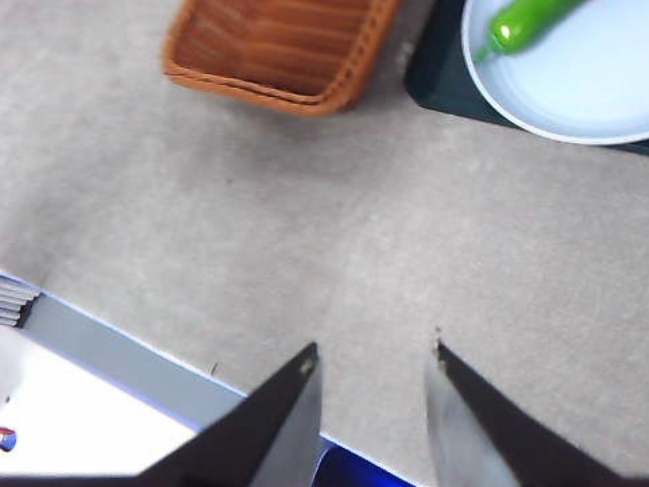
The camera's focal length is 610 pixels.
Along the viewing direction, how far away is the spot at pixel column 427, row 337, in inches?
16 inches
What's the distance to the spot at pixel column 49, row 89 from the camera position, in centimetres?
69 centimetres
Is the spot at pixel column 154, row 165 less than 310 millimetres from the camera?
No
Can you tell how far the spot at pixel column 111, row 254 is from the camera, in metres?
0.58 metres
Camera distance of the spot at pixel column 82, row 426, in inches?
22 inches
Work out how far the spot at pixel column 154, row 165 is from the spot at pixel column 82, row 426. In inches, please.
9 inches
